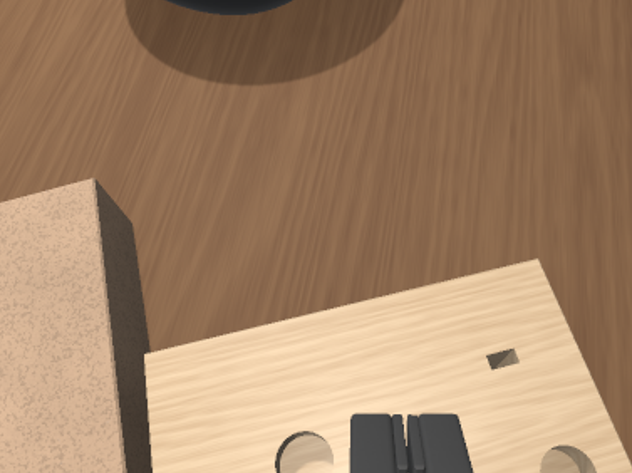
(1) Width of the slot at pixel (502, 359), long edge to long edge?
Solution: 0.5 centimeters
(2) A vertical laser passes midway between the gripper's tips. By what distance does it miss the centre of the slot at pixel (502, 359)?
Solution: 4.4 centimeters
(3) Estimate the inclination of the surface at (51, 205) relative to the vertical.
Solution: 90°
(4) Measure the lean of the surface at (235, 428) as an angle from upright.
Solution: 90°
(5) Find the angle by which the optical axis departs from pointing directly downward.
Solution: 28°
